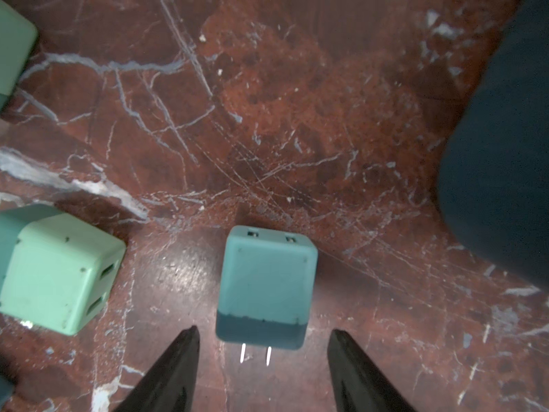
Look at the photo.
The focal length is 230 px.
From the viewpoint of this photo, the blue bin at pixel (x=527, y=143) is 7.3 cm away.
From the viewpoint of this photo, point (x=449, y=245) is 13.0 cm away.
From the viewpoint of this photo, point (x=33, y=16) is 10.0 cm away.
From the viewpoint of this photo, point (x=9, y=247) is 8.8 cm away.
From the viewpoint of this photo, point (x=51, y=321) is 9.5 cm away.
